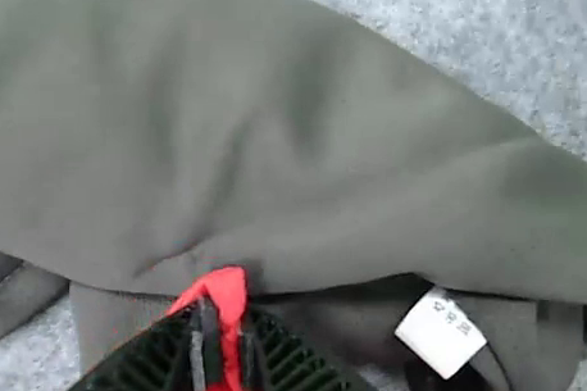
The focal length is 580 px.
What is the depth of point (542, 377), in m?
0.137
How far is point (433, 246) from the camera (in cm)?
13.2
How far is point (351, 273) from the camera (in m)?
0.138
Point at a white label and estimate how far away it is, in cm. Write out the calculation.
Position in the image: (440, 331)
Endpoints: (419, 355), (462, 312)
Size in the image = √((462 − 419)² + (355 − 312)²) = 61 px
Actual size ≈ 1.4 cm
Depth = focal length × actual size ÷ size in the image = 580 × 1.4 ÷ 61 = 13.3 cm
